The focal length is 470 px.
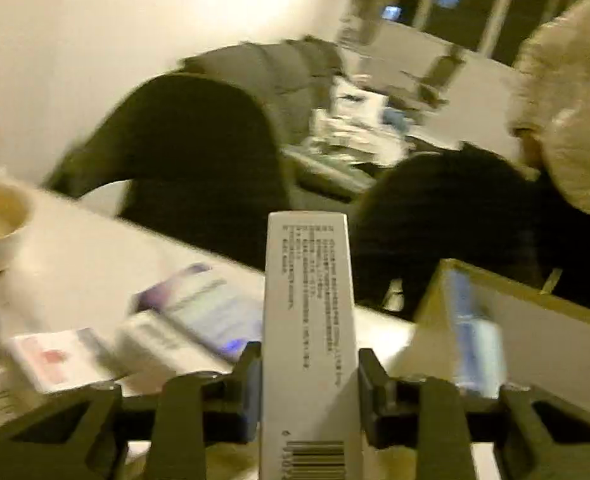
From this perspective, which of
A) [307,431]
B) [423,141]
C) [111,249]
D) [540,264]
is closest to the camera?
[307,431]

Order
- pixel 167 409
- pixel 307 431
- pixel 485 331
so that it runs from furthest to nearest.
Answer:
1. pixel 485 331
2. pixel 307 431
3. pixel 167 409

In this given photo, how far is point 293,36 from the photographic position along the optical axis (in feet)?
8.60

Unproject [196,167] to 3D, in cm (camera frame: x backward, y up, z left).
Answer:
(-96.5, 15.3, 20.5)

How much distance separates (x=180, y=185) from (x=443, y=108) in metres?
3.72

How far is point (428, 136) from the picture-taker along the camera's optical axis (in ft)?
10.90

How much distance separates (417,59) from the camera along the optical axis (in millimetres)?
4204

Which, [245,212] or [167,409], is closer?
[167,409]

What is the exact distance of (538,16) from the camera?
384.8 cm

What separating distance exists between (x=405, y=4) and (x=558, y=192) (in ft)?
13.00

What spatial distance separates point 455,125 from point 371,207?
3742 mm

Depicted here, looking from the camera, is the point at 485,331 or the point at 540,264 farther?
the point at 540,264

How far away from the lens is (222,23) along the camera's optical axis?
1501 millimetres

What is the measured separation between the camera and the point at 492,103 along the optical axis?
4117 millimetres

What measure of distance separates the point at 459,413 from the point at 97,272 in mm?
438

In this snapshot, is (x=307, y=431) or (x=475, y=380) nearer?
(x=307, y=431)

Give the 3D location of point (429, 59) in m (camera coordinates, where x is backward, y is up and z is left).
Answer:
(-4.176, 1.744, -1.282)

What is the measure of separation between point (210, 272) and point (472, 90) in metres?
4.38

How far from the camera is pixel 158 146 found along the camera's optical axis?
944 millimetres

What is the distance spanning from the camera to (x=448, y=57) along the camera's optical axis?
4.01 m

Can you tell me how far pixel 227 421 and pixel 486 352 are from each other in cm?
34.5

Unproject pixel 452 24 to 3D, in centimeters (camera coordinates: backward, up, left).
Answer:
(-412.0, 213.3, -153.1)

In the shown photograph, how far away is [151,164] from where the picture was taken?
951 millimetres
